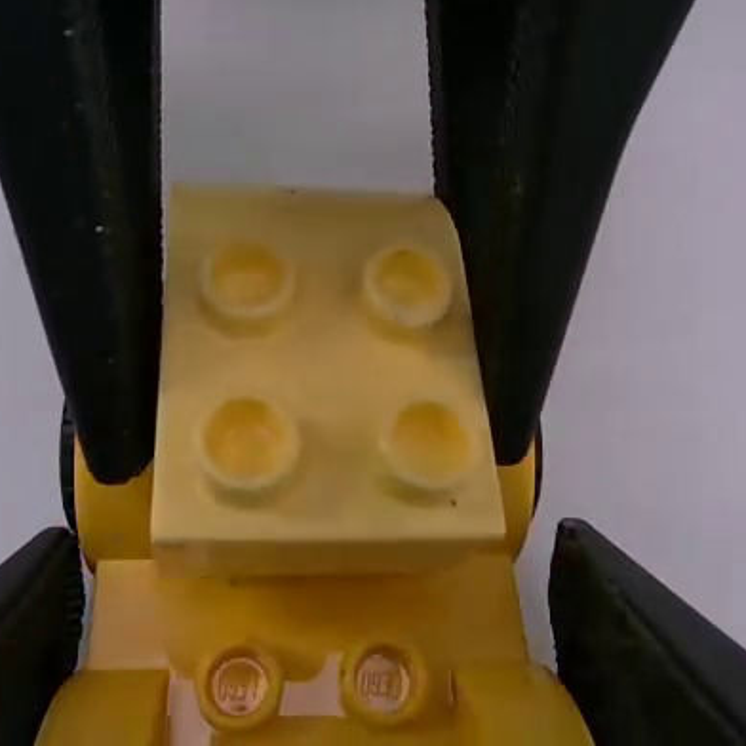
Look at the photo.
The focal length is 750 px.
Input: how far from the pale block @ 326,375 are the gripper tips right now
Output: 1.3 in
